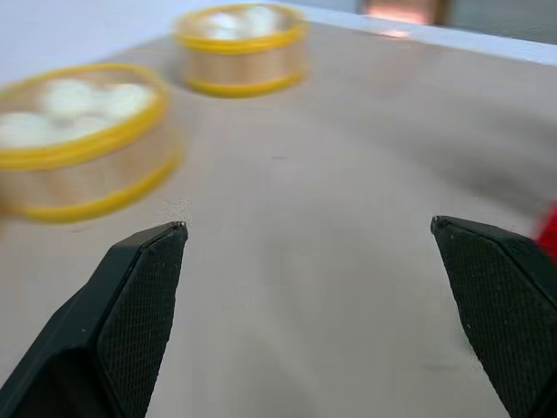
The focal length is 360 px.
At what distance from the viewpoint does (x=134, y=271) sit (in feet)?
0.22

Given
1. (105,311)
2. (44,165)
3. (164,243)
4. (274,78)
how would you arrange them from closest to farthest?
(105,311)
(164,243)
(44,165)
(274,78)

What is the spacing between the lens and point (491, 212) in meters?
0.26

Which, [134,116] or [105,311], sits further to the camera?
[134,116]

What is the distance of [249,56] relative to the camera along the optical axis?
0.42m

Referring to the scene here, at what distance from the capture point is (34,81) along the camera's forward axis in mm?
353

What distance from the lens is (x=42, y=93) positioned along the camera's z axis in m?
0.34

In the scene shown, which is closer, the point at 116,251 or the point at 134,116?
the point at 116,251

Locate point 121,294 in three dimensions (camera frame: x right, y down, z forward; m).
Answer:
(-0.028, 0.015, 0.064)

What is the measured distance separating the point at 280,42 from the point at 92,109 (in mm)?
225

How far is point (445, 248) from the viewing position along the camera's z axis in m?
0.10

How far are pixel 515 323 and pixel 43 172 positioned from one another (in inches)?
12.00

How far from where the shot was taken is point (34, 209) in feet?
0.95

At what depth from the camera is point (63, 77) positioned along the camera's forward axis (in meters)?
0.36

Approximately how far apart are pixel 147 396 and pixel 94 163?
25.1 cm

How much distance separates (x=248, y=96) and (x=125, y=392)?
17.05 inches

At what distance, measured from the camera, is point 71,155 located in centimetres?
26.8

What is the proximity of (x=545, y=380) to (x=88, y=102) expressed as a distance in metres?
0.36

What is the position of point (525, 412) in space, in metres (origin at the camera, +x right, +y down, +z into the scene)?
(0.045, 0.037, 0.064)

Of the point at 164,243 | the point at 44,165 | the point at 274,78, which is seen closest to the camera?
the point at 164,243

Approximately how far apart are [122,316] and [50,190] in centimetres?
26.7

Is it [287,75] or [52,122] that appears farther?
[287,75]

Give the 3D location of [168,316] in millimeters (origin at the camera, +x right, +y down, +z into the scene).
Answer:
(-26, 25, 84)
